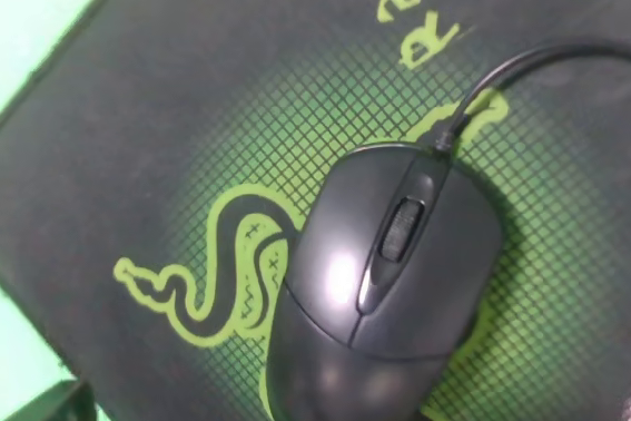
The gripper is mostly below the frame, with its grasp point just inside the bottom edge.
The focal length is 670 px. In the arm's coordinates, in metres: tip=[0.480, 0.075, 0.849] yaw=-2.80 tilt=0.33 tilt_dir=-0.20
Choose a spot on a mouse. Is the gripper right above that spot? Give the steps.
Mouse: at (394, 253)
Going straight down, the gripper lands at: (420, 283)
Gap right in the image ≈ -0.009 m
Gap up in the image ≈ 0.008 m
Image right, in the arm's axes = (cos(yaw), sin(yaw)) = (cos(-2.80), sin(-2.80)) = (-0.942, -0.335)
Image up, in the arm's axes = (-sin(yaw), cos(yaw)) = (0.335, -0.942)
Move = gap right * image right + gap up * image up = -0.009 * (-0.942, -0.335) + 0.008 * (0.335, -0.942) = (0.011, -0.005) m
Goal = tip + move = (0.480, 0.075) + (0.011, -0.005) = (0.491, 0.070) m
Length of the move = sqrt(0.011^2 + (-0.005)^2) = 0.012 m
Lined up (within 0.02 m)? 0.012 < 0.02, so yes
